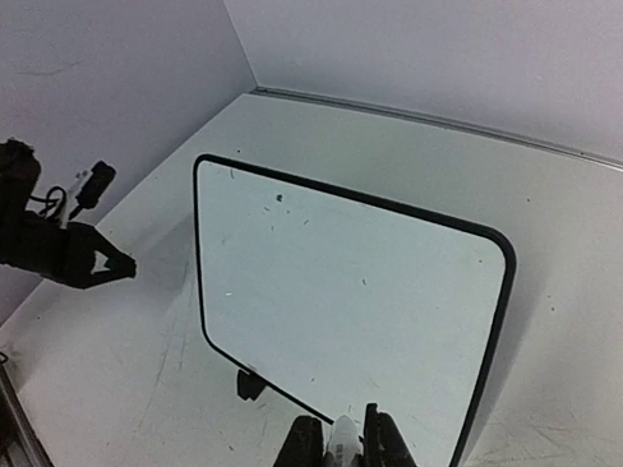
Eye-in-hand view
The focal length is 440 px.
distance from camera to pixel (272, 272), in millimeters? Leave out the unit.
Answer:
371
Estimate the camera's range to pixel (383, 314). I need it in millimeters. Leave out the unit.
Answer:
307
Depth to pixel (229, 313), please. I need it in millimeters. Leave out the unit.
Answer:
426
